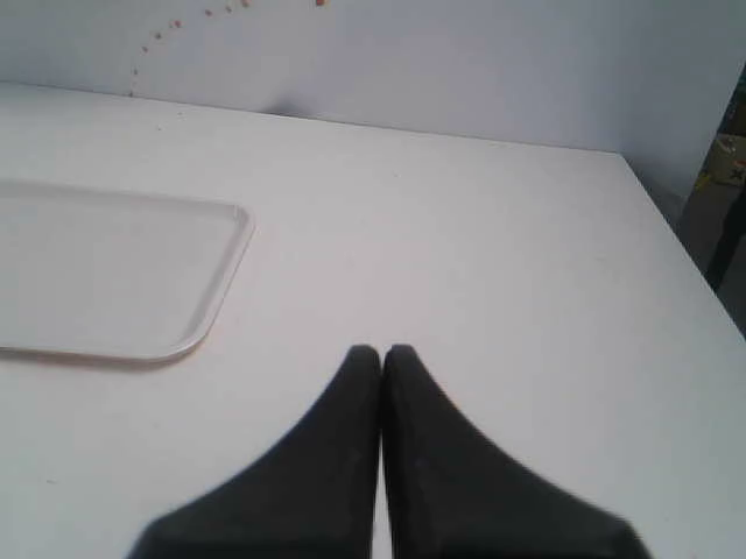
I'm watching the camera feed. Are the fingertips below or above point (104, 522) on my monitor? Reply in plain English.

In the image, the fingertips are above point (104, 522).

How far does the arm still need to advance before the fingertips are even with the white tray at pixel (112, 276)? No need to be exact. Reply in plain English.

The white tray lies ahead of the gripper tips, along the gripper axis, by 29 centimetres.

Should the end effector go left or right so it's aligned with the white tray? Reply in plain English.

Horizontally, the white tray is offset from the gripper to the left.

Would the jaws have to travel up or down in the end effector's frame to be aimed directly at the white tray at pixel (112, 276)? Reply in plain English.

In the gripper frame, the vertical direction toward the white tray at pixel (112, 276) is down.

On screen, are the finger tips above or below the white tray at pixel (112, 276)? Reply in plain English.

The finger tips appear below the white tray at pixel (112, 276) in the shot.

